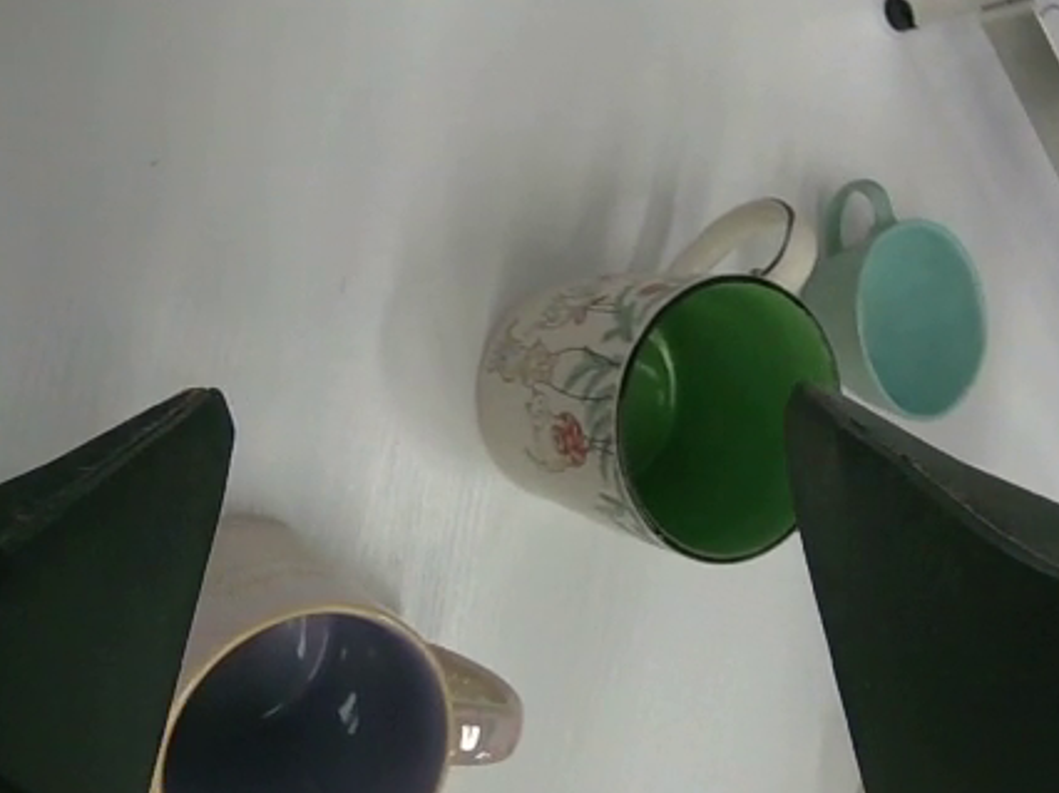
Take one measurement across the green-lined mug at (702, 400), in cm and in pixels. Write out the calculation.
Physical span ~ 13.6 cm
Edges: (517, 482), (829, 345)
Span in pixels = sqrt((829 - 517)**2 + (482 - 345)**2) = 341 px
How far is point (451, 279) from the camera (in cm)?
41.3
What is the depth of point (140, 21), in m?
0.358
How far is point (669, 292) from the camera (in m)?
0.337
